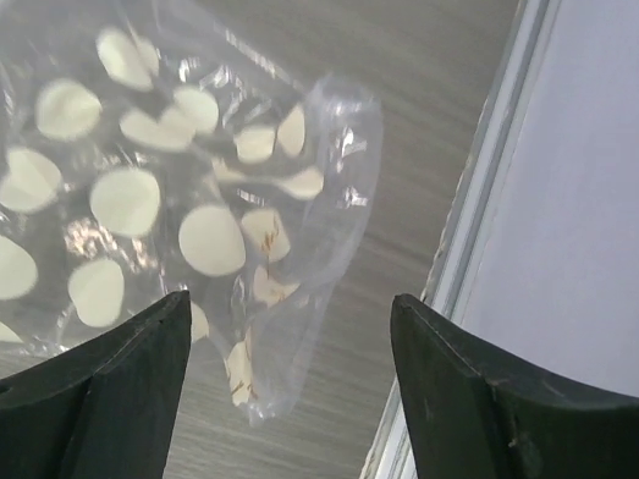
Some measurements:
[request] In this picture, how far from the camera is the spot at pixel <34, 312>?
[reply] Looks like 8 inches.
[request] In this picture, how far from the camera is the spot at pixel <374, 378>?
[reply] Looks like 13 inches.
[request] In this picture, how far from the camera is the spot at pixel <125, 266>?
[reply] Looks like 8 inches.
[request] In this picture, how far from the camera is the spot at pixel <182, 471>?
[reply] Looks like 11 inches.
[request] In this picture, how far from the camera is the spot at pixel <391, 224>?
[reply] Looks like 13 inches.
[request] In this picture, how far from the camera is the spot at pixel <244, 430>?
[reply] Looks like 11 inches.
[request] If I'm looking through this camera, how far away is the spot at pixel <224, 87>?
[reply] Around 12 inches.
